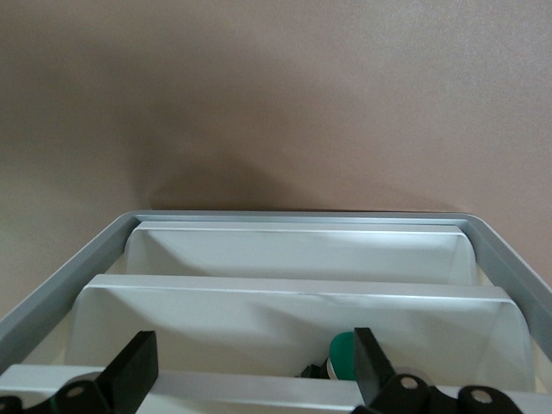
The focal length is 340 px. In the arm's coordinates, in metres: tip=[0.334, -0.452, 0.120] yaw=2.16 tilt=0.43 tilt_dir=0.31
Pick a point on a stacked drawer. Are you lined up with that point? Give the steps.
Stacked drawer: pixel (293, 297)
Where the gripper would land: (266, 295)
Error right in the image ≈ 0.016 m
Error up in the image ≈ -0.001 m
Image right, in the arm's axes = (cos(yaw), sin(yaw)) = (cos(2.16), sin(2.16)) = (-0.556, 0.831)
Image up, in the arm's axes = (-sin(yaw), cos(yaw)) = (-0.831, -0.556)
Move = error right * image right + error up * image up = 0.016 * (-0.556, 0.831) + (-0.001) * (-0.831, -0.556) = (-0.008, 0.014) m
Target = tip + move = (0.334, -0.452) + (-0.008, 0.014) = (0.326, -0.438) m
Length of the move = sqrt((-0.008)^2 + 0.014^2) = 0.016 m
Lined up (within 0.02 m)? 0.016 < 0.02, so yes
